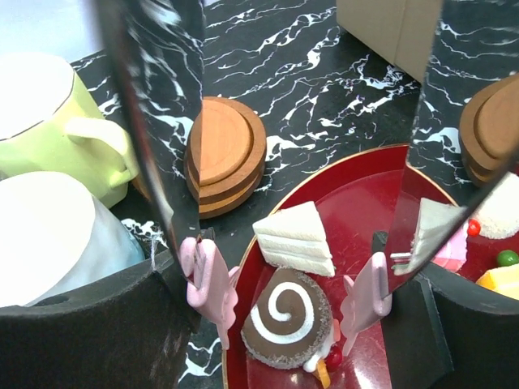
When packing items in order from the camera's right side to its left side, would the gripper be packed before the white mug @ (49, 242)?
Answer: Yes
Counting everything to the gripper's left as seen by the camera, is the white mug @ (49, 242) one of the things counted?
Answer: Yes
